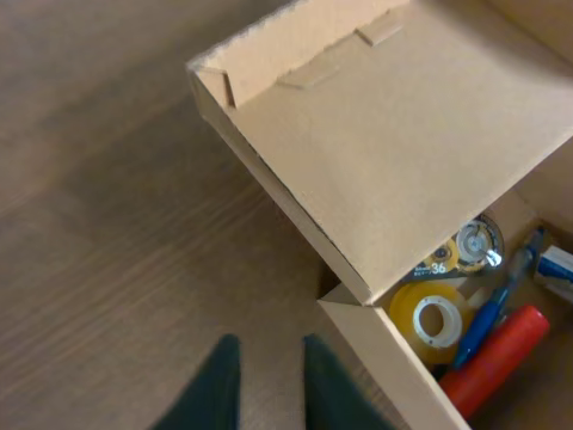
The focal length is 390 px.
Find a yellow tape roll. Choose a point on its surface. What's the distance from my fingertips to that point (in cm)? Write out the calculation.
Where the fingertips would meet: pixel (272, 353), depth ≈ 9.5 cm
Yellow tape roll: pixel (420, 296), depth ≈ 26.9 cm
Forward = object depth − fingertip depth = 26.9 − 9.5 = 17.4 cm
Right of the fingertips ≈ 10.2 cm
Down from the fingertips ≈ 2.2 cm
Total distance = √(forward² + right² + down²) = √(17.4² + 10.2² + 2.2²) = 20.3 cm
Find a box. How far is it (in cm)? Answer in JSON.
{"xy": [412, 114], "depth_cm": 22.0}
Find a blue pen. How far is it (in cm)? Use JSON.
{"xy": [527, 255], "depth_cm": 29.0}
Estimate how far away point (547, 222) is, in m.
0.307
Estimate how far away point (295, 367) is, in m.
0.267
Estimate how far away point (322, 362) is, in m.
0.078
